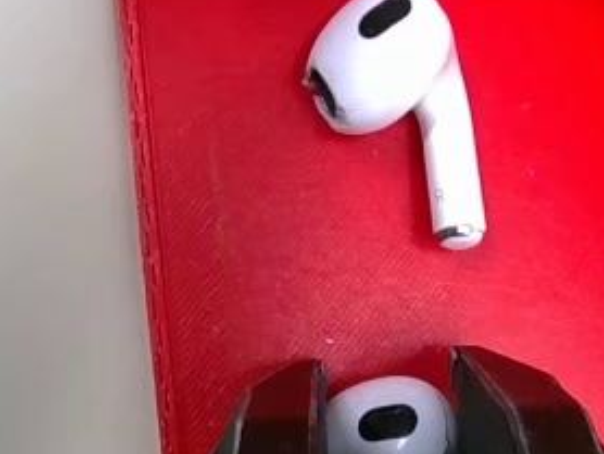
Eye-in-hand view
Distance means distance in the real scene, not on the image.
Input: Determine the distance from the spot at (x=218, y=218) to the spot at (x=79, y=24).
Output: Approximately 3 centimeters.
Input: Please determine whether the spot at (x=79, y=24) is closer to the camera than the spot at (x=320, y=387). (Y/N)
Output: N.
Input: So how far is the spot at (x=461, y=298) from the spot at (x=155, y=124)?
Output: Approximately 5 centimeters.
Input: Please report the distance between the lens and the spot at (x=461, y=298).
Output: Approximately 11 centimeters.
Input: Is the spot at (x=585, y=153) more distant from the camera than 7.7 centimeters? (Y/N)
Output: Y.
Input: Report the depth value at the spot at (x=155, y=124).
Output: Approximately 11 centimeters.
